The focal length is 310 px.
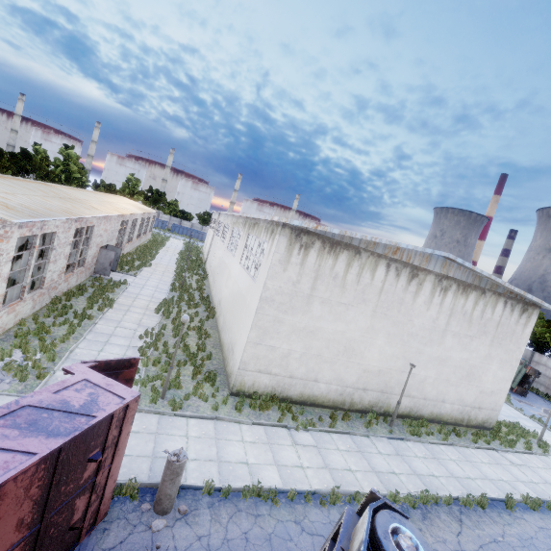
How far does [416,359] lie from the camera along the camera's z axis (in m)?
16.2

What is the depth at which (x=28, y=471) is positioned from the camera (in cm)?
475

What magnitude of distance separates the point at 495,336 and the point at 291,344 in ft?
39.5

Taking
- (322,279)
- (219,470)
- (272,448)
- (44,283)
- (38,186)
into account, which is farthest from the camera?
(38,186)

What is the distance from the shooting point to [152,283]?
27784 millimetres

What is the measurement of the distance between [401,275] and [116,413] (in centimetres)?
1294

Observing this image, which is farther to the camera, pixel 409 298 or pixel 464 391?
pixel 464 391

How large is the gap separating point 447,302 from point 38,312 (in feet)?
67.1

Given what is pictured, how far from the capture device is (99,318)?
1721cm

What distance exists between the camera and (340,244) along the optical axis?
1375cm

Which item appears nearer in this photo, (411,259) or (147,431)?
(147,431)

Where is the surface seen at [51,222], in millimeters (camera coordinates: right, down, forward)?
(-10758, -2559, 14883)

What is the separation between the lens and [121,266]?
2848 cm

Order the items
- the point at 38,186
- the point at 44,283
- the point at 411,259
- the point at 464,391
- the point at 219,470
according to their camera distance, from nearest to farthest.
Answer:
the point at 219,470 → the point at 411,259 → the point at 44,283 → the point at 464,391 → the point at 38,186

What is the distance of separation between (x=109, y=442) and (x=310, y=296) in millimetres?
9263

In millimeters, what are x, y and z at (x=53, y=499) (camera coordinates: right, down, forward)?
(-3755, 3788, 5429)

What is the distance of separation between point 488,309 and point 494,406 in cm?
626

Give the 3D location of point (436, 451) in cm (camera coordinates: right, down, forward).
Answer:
(751, 819, 1457)

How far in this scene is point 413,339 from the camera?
1585cm

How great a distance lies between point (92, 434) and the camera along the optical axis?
19.4 ft

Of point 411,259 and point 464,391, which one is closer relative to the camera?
point 411,259

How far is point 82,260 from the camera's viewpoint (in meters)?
22.0

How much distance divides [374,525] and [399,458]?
854 cm
